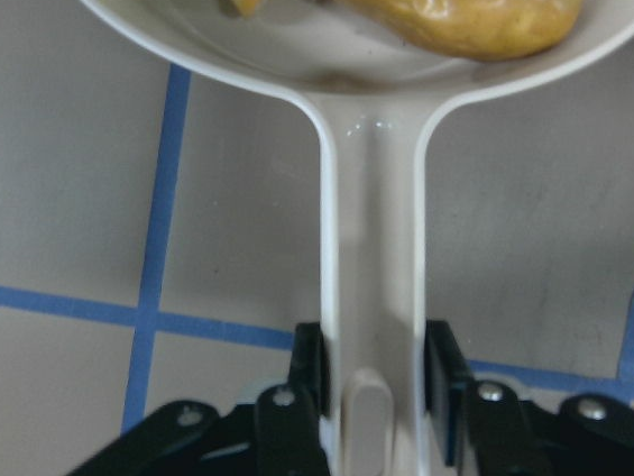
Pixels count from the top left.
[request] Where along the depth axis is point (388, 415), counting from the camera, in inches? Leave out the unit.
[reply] 5.8
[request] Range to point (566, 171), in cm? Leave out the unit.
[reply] 24.7
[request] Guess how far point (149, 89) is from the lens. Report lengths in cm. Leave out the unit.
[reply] 24.1
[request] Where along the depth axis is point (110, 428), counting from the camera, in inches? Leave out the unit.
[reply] 10.1
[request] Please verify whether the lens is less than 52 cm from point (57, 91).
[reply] yep
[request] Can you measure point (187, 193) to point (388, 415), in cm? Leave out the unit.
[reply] 14.5
